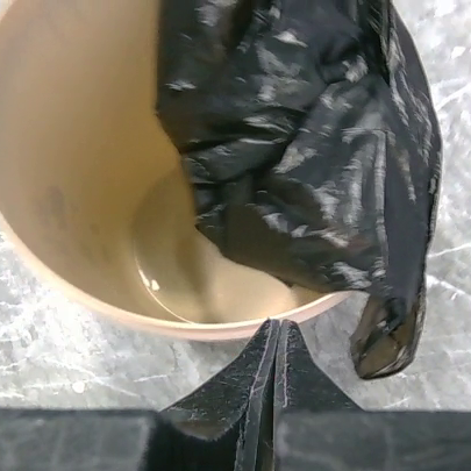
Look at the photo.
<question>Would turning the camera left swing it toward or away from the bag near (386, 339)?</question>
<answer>away from</answer>
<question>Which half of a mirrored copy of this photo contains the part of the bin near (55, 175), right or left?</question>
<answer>right</answer>
